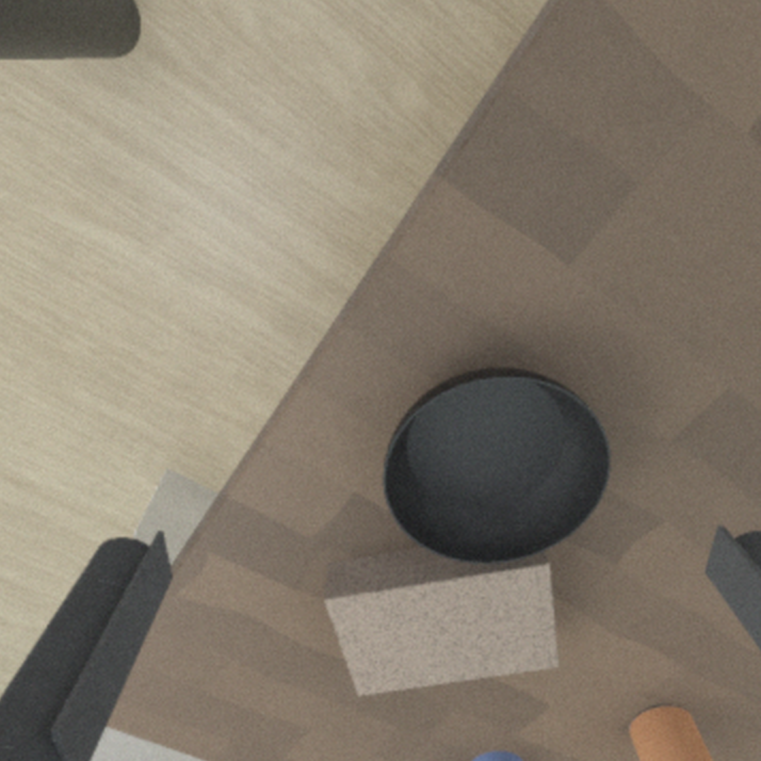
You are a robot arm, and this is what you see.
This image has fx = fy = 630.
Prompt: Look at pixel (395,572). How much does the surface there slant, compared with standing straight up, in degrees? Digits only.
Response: 0

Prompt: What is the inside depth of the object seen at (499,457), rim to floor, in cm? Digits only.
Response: 4

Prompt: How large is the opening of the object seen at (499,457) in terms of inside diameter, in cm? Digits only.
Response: 13

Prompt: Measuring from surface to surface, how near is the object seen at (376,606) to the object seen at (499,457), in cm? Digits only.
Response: 1

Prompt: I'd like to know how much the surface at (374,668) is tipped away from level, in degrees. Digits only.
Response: 0

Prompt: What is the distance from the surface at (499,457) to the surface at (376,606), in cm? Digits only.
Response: 13

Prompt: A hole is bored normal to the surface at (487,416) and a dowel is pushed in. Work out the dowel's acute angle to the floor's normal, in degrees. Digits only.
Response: 0

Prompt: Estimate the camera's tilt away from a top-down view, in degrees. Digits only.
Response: 26

